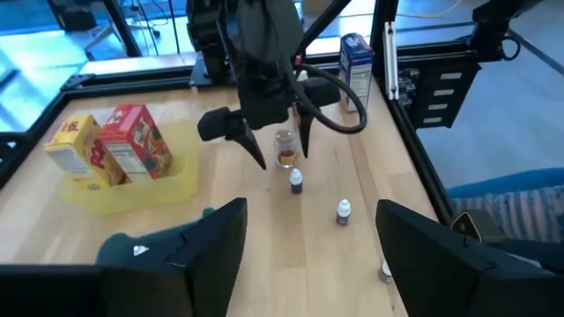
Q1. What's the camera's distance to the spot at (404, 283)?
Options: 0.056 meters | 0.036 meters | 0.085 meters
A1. 0.085 meters

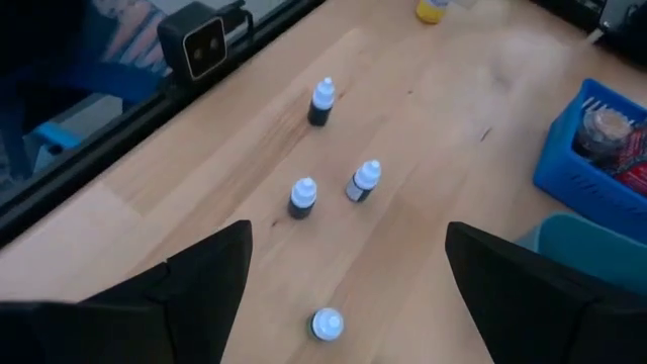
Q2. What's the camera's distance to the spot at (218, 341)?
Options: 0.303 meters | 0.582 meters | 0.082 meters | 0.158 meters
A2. 0.082 meters

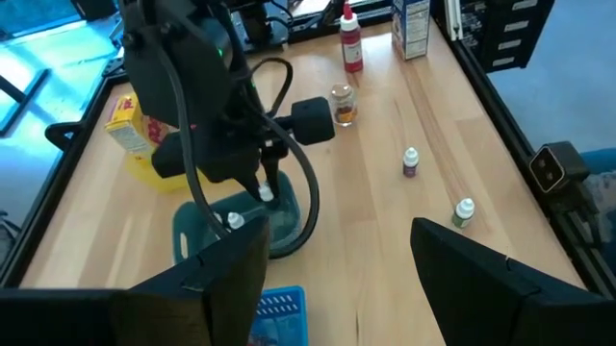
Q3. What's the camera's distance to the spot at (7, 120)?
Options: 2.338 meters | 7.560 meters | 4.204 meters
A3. 2.338 meters

